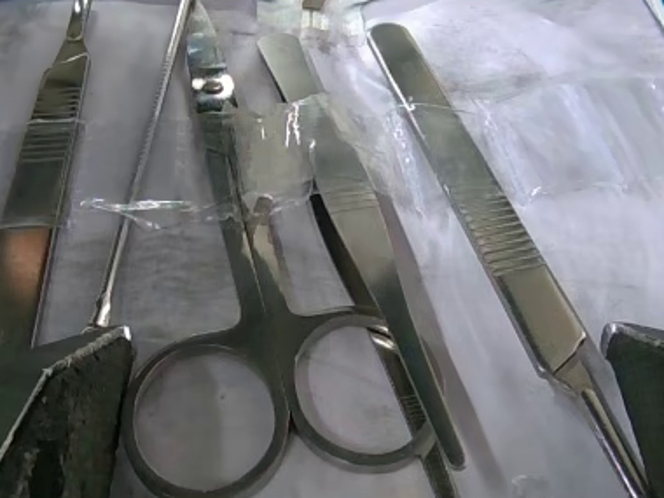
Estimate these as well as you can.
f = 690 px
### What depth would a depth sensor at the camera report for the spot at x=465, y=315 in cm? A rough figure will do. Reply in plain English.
From the lens, the spot at x=465, y=315 is about 11 centimeters away.

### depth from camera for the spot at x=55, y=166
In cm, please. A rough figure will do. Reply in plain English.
The distance between the lens and the spot at x=55, y=166 is 13 centimeters.

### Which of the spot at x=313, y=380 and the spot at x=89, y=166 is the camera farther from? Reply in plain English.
When the spot at x=313, y=380 and the spot at x=89, y=166 are compared by camera distance, the farther is the spot at x=89, y=166.

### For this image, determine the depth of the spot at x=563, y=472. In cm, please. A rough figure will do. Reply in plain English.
By my estimate, the spot at x=563, y=472 is 9 centimeters from the camera.

